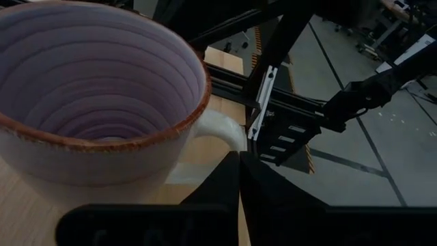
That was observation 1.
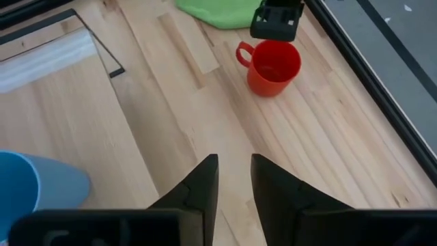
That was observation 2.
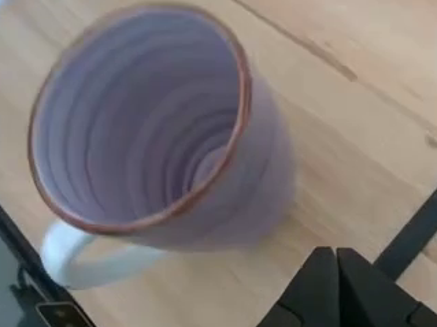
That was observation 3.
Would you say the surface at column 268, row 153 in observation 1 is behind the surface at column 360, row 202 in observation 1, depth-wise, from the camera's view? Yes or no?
no
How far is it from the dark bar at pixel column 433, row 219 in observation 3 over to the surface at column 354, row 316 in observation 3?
The distance is about 11.3 cm.
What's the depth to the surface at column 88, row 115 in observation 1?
Roughly 14.4 cm from the viewpoint.
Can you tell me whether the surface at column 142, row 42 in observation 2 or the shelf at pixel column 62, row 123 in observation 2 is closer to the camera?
The shelf at pixel column 62, row 123 in observation 2 is the nearer one.
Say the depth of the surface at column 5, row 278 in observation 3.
Roughly 153.8 cm from the viewpoint.
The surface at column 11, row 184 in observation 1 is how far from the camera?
That's 26.0 cm.
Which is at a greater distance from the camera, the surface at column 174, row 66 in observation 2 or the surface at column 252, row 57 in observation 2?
It's the surface at column 174, row 66 in observation 2.
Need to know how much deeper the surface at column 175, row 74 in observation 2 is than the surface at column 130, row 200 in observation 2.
The surface at column 175, row 74 in observation 2 is 19.9 cm farther back.
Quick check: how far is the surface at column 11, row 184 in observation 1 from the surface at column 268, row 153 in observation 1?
I'd say 55.3 cm.
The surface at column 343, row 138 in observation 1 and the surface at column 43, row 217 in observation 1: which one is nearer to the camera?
The surface at column 43, row 217 in observation 1 is nearer.
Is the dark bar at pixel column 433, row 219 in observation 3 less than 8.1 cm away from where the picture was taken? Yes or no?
no
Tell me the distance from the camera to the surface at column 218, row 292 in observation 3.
Looks like 23.8 cm.
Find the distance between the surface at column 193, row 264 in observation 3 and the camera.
25.0 cm.
